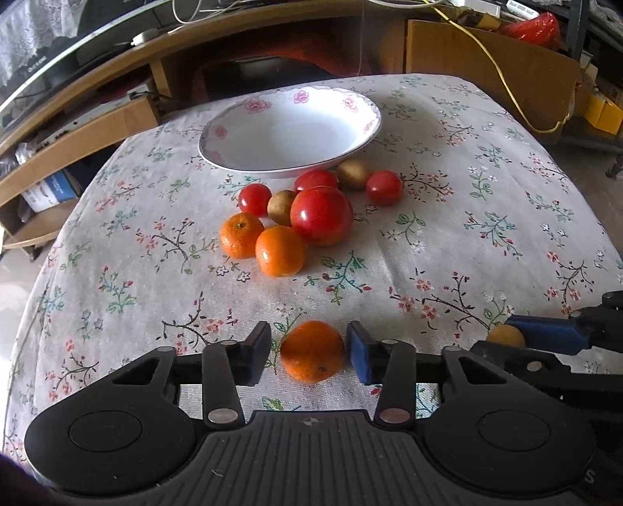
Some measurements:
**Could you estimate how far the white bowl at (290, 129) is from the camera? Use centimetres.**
The depth is 29.0 cm.

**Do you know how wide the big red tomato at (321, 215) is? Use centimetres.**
4.1 cm wide.

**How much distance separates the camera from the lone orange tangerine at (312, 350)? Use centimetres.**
Estimated at 12.6 cm.

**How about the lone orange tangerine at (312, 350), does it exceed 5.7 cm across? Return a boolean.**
False

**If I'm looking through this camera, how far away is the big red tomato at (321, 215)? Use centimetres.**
It's 17.8 cm away.

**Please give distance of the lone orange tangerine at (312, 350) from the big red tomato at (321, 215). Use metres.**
Best guess: 0.086 m.

